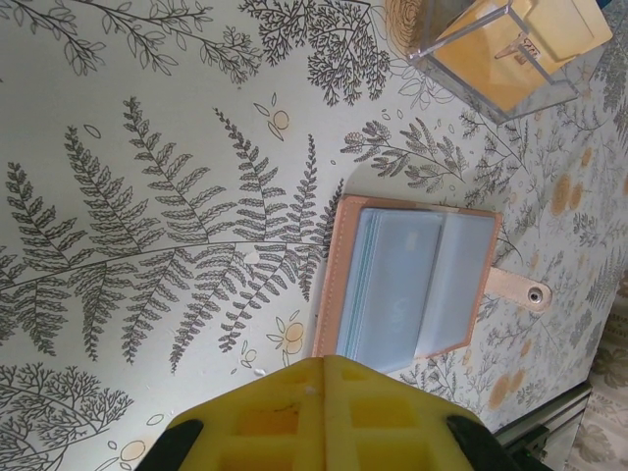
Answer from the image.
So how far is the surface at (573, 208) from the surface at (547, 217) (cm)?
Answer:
~6.4 cm
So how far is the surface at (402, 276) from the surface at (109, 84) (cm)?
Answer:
~16.3 cm
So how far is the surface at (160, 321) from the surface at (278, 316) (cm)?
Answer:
~5.4 cm
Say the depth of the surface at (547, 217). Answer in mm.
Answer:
~350 mm
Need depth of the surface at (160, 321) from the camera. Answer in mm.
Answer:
~144 mm
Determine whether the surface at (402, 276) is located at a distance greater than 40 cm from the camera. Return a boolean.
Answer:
false
